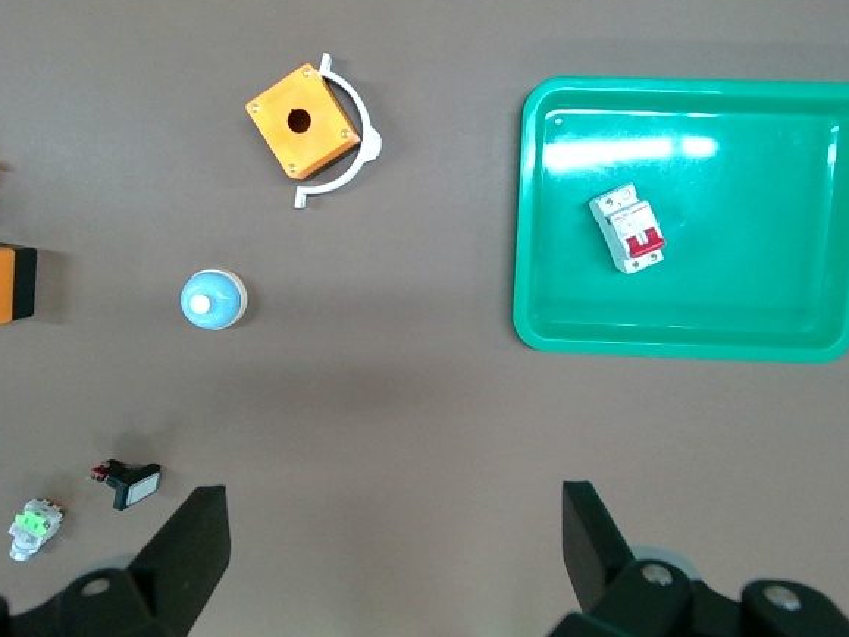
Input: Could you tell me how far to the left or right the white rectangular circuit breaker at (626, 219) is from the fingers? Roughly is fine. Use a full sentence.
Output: Laterally, the white rectangular circuit breaker at (626, 219) lies away from the gripper tips by 19 cm right.
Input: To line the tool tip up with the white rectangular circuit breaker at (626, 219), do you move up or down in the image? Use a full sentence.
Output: In the camera picture, the vertical way to aim at the white rectangular circuit breaker at (626, 219) is up.
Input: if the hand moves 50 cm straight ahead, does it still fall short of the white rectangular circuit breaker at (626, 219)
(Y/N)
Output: N
